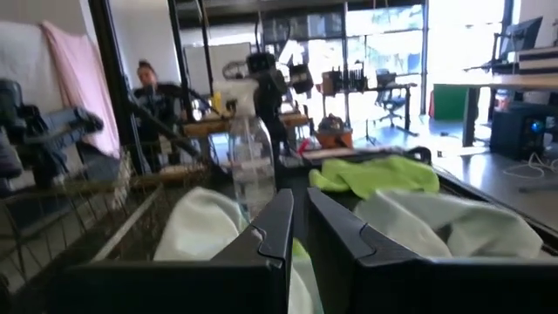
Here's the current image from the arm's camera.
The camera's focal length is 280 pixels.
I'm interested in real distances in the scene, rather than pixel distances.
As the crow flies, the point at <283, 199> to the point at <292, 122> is 171.7 centimeters.
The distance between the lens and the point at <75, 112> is 88.0 centimeters.
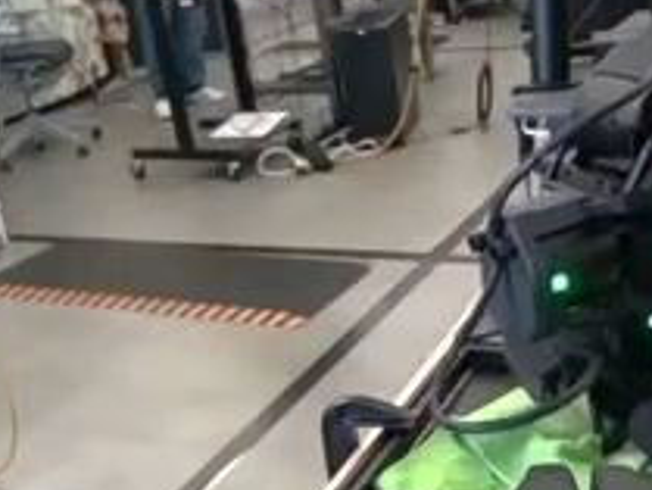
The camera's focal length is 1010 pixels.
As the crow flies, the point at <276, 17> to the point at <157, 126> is 94.4 centimeters.
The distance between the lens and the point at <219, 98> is 539.7 centimeters.
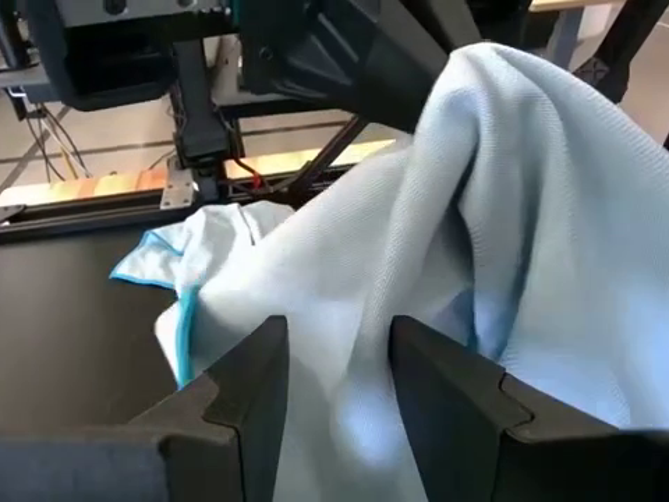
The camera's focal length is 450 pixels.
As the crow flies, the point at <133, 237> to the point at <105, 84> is 59.5 centimeters.
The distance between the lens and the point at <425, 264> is 11.0 centimeters.
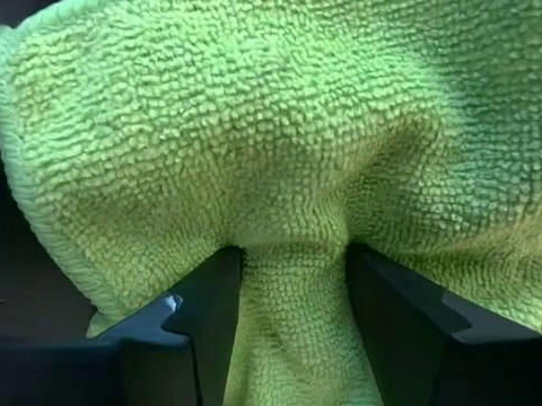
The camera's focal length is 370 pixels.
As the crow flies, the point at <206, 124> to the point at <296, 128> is 1.8 centimeters.
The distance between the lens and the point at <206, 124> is 7.2 centimeters.
